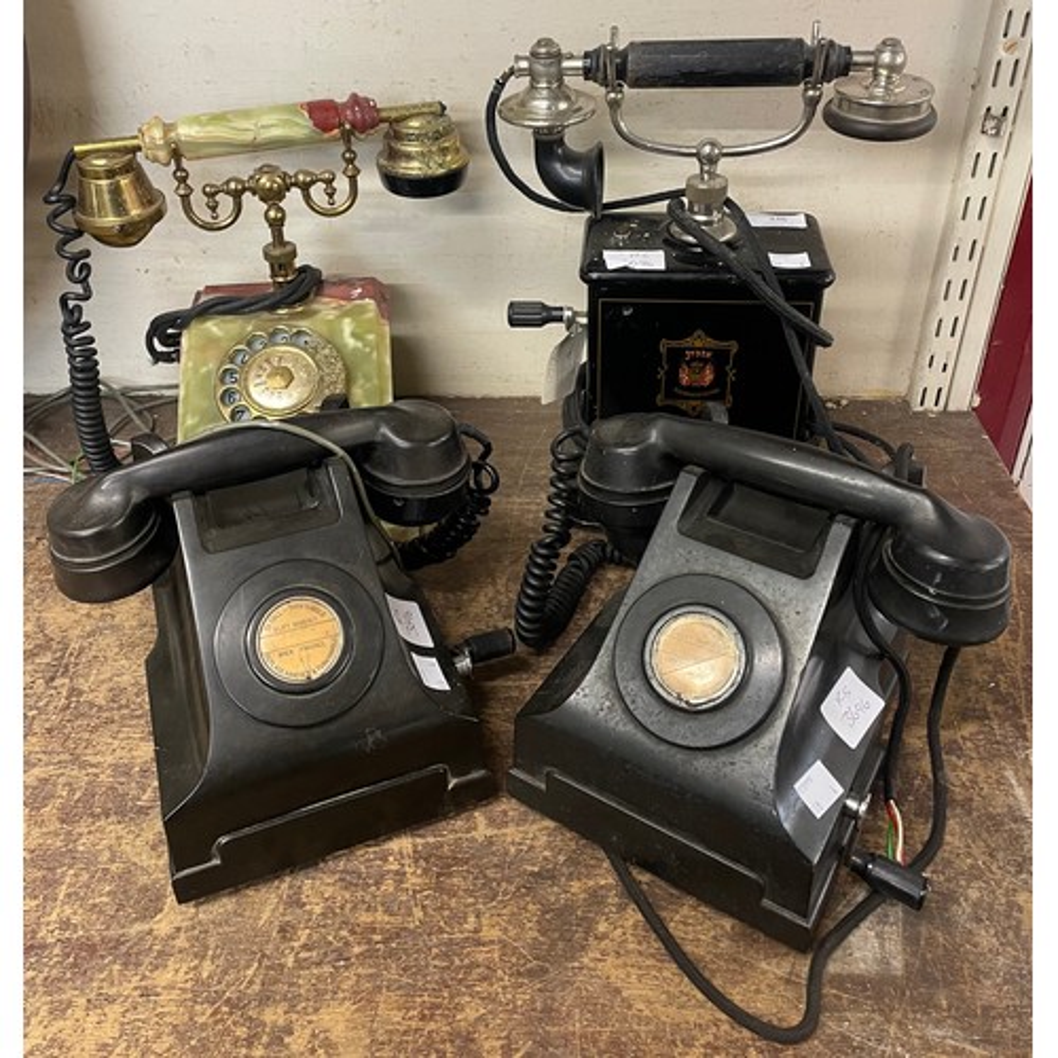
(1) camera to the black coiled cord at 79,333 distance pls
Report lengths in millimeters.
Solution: Measured from the camera, the black coiled cord at 79,333 is 1029 millimeters away.
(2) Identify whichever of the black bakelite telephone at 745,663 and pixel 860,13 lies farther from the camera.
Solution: In this photo, of the black bakelite telephone at 745,663 and pixel 860,13, the more distant one is pixel 860,13.
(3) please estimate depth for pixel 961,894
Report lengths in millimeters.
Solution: Pixel 961,894 appears at a camera distance of 832 millimeters.
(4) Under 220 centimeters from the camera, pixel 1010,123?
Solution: yes
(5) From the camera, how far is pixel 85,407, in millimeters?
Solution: Relative to the camera, pixel 85,407 sits at a depth of 1041 millimeters.
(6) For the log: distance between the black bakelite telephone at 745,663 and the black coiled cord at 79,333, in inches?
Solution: The 3D distance between the black bakelite telephone at 745,663 and the black coiled cord at 79,333 comes to 17.7 inches.
